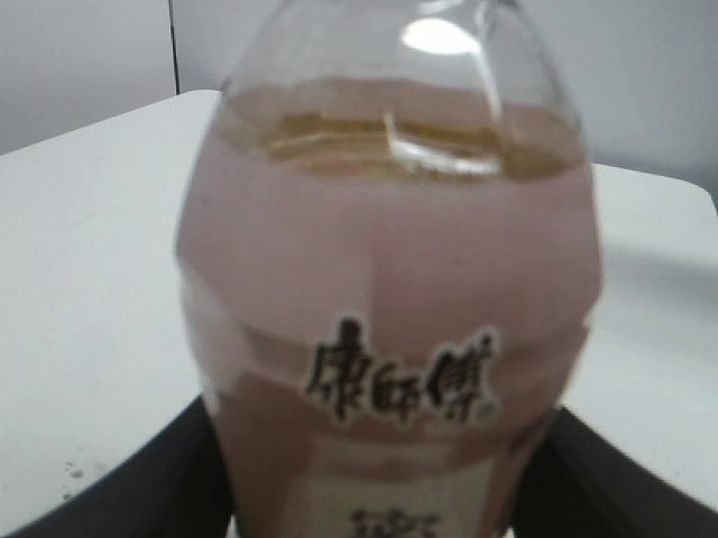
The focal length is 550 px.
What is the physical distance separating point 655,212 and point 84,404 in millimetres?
462

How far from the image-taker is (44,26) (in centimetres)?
55.4

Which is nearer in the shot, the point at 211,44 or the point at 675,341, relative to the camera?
the point at 675,341

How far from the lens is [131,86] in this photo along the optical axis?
66.4cm

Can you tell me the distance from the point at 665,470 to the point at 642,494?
226 mm

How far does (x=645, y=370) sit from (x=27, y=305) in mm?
362

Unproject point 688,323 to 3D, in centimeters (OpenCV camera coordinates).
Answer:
(21.1, 4.7, 35.6)

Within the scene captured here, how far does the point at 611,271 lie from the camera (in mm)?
402

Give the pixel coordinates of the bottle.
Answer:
(387,291)

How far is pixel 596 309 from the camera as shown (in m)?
0.362

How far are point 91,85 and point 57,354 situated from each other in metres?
0.423

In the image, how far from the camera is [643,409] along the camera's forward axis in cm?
29.0

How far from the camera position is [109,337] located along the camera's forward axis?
313mm

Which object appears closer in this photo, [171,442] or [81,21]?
[171,442]

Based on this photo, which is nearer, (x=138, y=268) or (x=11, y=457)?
(x=11, y=457)

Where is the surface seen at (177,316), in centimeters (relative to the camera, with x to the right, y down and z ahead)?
(-10.9, 4.0, 33.3)

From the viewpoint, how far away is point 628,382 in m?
0.306

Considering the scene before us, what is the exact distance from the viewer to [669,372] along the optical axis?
12.42 inches
